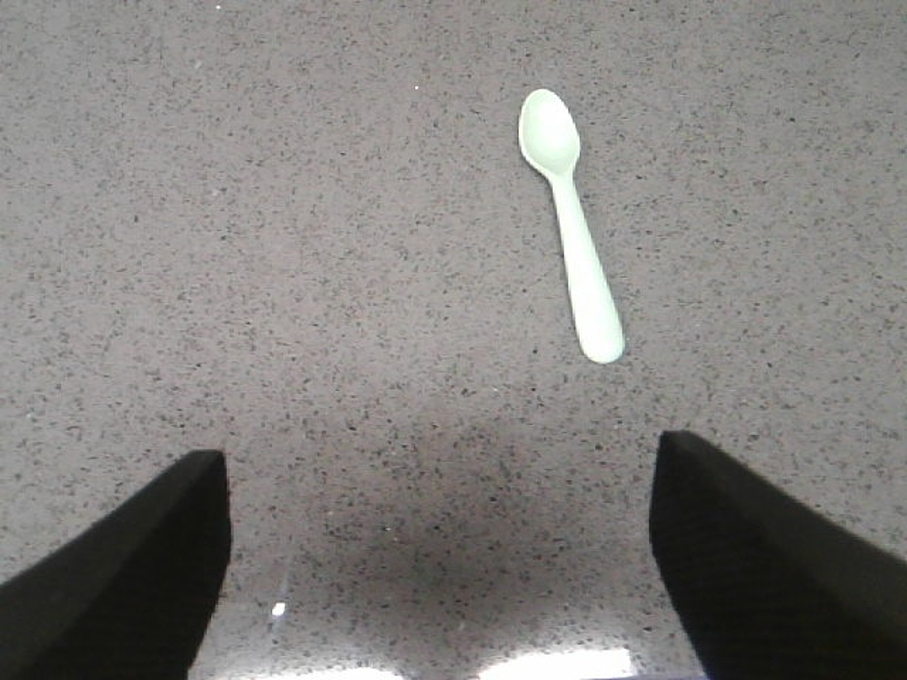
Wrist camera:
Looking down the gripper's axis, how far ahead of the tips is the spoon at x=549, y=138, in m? Approx. 0.287m.
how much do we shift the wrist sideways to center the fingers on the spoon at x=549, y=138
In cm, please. About 6.5cm to the right.
